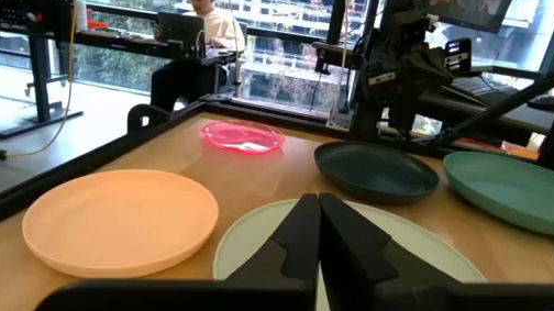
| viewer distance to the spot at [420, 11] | 22.0 in. |
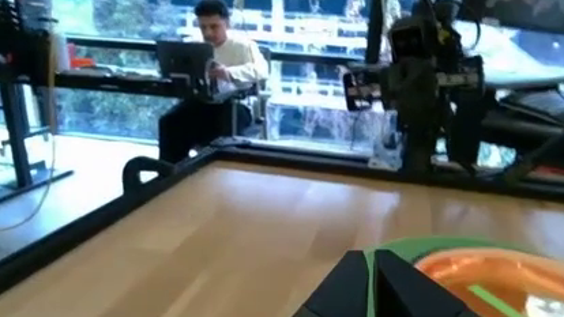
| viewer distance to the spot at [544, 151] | 27.3 in. |
